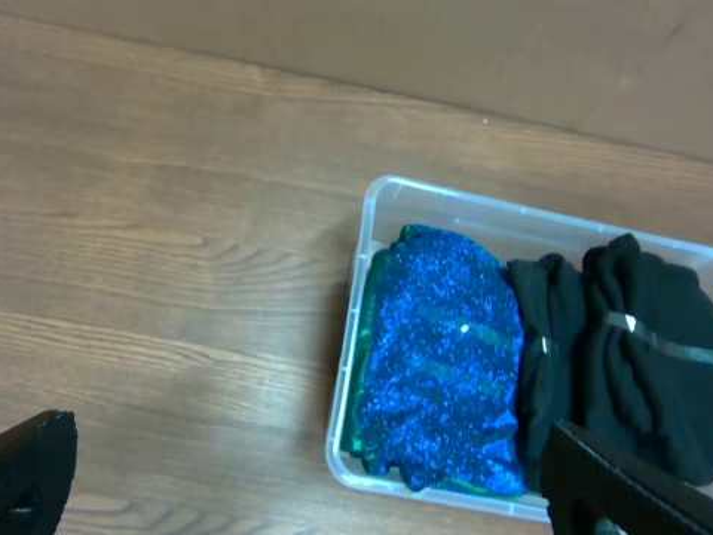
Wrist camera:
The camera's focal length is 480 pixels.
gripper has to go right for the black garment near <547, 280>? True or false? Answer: True
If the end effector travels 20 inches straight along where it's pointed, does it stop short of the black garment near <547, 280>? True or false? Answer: False
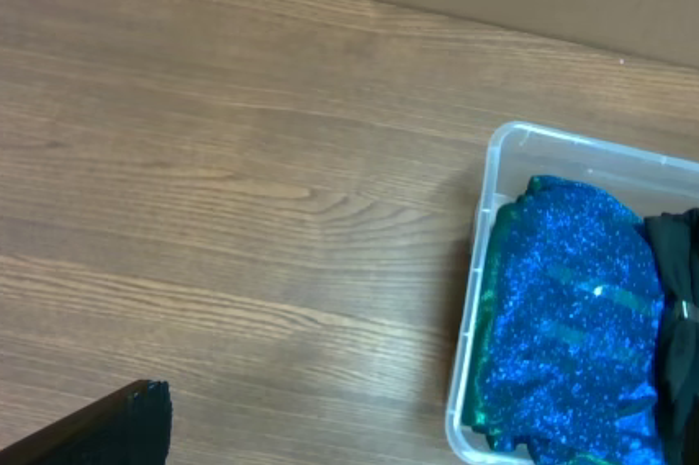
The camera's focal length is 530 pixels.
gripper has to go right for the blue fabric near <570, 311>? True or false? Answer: True
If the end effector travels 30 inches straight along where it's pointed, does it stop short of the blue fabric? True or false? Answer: False
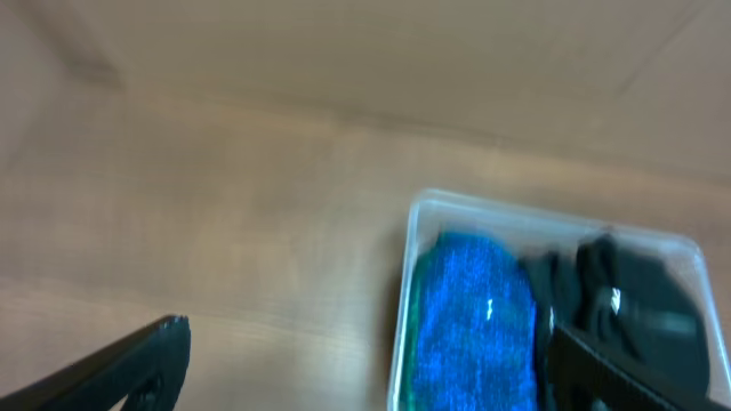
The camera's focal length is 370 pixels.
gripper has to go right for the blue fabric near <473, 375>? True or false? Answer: True
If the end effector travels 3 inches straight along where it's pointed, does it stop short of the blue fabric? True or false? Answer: True
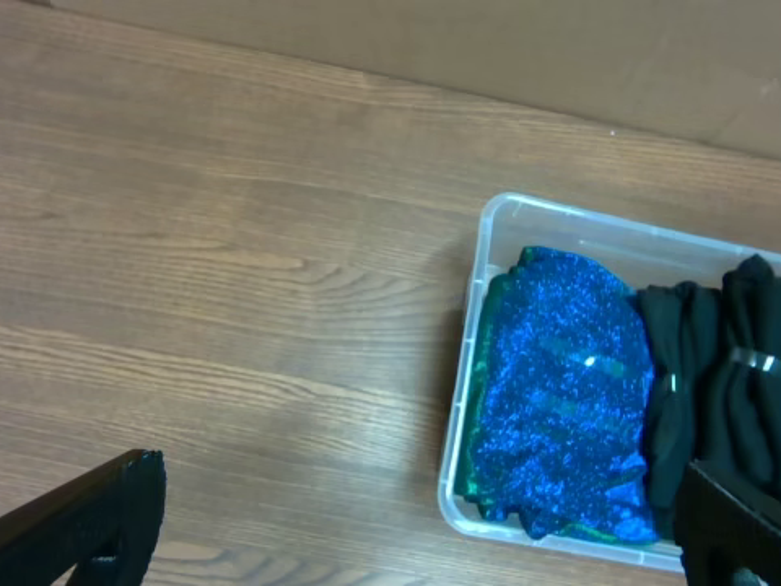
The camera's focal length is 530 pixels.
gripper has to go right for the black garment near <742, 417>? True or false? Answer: True
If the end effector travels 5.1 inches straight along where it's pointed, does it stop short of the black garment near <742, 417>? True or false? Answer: True
